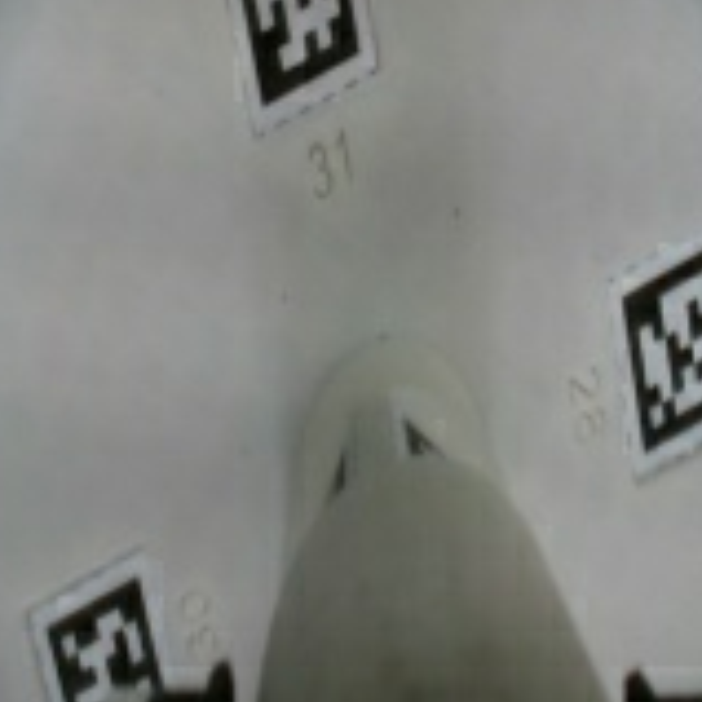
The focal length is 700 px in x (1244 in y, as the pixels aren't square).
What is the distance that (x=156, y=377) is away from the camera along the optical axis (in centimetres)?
14.5

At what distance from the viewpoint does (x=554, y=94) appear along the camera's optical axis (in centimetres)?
14.0

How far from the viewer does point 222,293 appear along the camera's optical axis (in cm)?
14.3

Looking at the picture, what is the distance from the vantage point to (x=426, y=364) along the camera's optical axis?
0.144 metres

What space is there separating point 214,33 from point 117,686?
3.16 inches

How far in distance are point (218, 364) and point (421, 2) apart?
0.058 metres

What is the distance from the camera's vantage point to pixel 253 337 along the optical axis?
0.145 meters

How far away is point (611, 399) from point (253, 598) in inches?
3.17

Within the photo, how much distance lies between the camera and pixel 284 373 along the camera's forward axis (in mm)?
145

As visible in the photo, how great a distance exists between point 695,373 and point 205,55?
10.8cm

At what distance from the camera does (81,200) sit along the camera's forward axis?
14.1cm

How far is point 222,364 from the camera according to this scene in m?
0.145

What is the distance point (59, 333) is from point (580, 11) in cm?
11.0

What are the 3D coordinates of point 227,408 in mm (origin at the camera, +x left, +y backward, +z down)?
(26, -146, 7)

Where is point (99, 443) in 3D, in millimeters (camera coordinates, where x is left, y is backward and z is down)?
(52, -146, 11)

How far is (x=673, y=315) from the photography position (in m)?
0.145

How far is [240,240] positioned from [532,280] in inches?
2.37

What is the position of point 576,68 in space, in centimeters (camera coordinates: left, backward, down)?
(-4.5, -14.0, -3.2)
